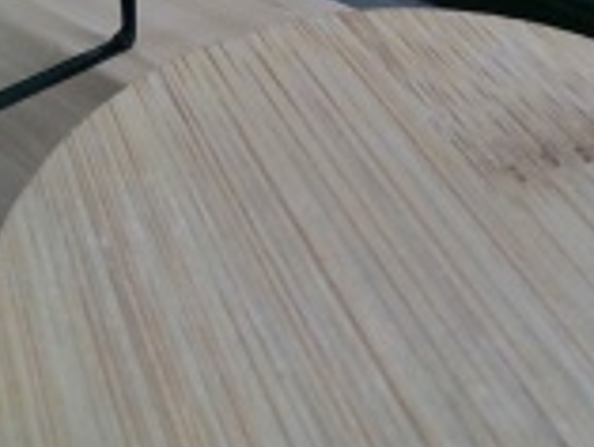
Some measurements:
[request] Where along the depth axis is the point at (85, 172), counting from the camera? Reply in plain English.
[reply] The distance between the lens and the point at (85, 172) is 8.2 cm.
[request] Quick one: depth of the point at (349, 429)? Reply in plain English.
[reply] The distance between the lens and the point at (349, 429) is 6.3 cm.
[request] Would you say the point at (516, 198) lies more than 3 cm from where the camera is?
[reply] Yes
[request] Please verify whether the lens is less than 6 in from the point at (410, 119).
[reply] Yes
